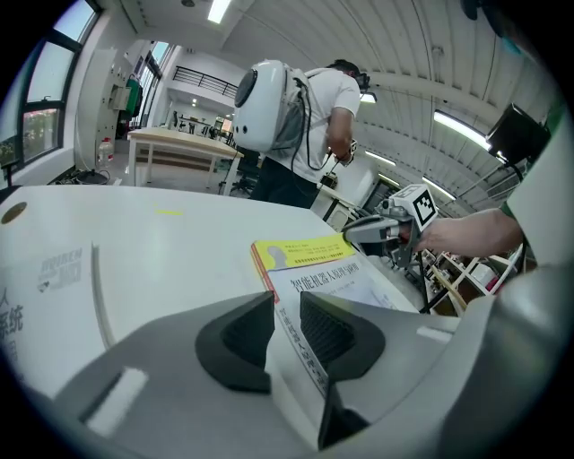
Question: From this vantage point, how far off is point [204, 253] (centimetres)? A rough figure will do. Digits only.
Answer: 14

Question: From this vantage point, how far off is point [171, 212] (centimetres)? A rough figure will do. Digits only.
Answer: 17

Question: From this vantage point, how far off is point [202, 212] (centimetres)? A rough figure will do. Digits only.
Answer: 20

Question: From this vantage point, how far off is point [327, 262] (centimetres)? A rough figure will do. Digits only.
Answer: 20

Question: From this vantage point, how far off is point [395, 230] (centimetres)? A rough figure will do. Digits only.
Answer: 20

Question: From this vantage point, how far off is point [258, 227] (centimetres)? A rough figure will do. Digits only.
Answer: 24

